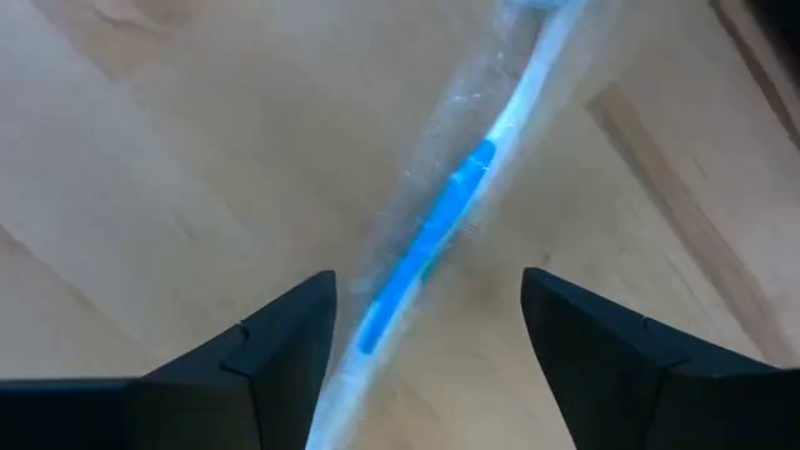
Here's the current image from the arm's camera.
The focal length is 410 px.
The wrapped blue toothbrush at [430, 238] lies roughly 0.014 m from the fingertips.
